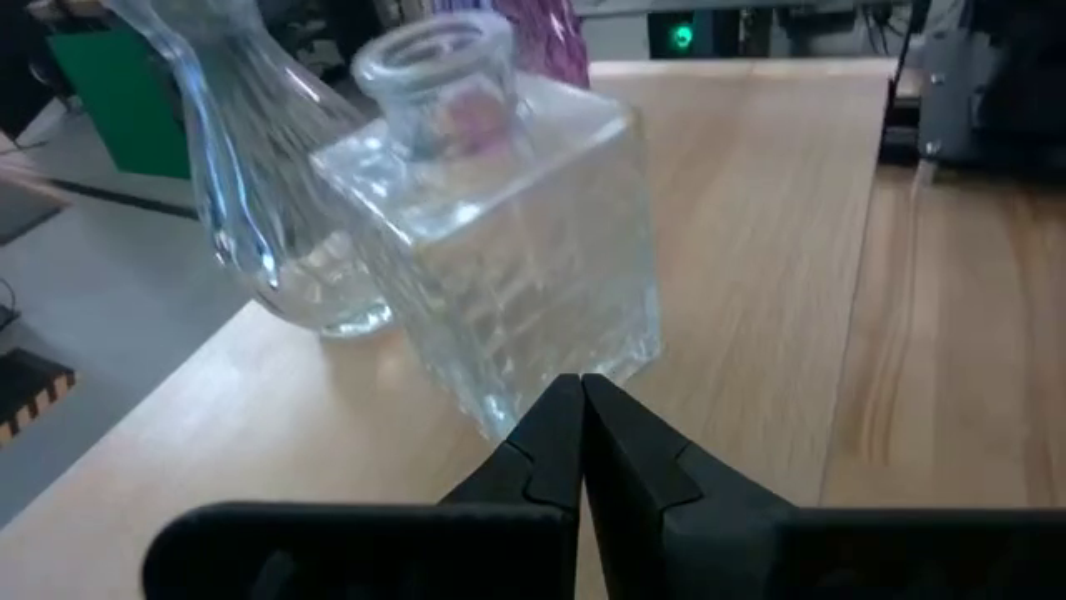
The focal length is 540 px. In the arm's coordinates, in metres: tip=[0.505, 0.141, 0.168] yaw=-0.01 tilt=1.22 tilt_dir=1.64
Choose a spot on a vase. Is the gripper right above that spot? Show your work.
Vase: at (264, 114)
Going straight down, the gripper lands at: (603, 467)
Gap right in the picture ≈ -0.070 m
Gap up in the picture ≈ 0.062 m
Picture right, in the arm's axes = (cos(yaw), sin(yaw)) = (cos(-0.01), sin(-0.01)) = (1.000, -0.010)
Picture up, in the arm's axes = (-sin(yaw), cos(yaw)) = (0.010, 1.000)
Move = gap right × picture right + gap up × picture up = -0.070 × (1.000, -0.010) + 0.062 × (0.010, 1.000) = (-0.069, 0.063) m
Goal = tip + move = (0.505, 0.141) + (-0.069, 0.063) = (0.436, 0.204) m
Distance to move = √((-0.069)² + 0.063²) = 0.093 m
Lined up (within 0.02 m)? 0.093 ≥ 0.02, so no
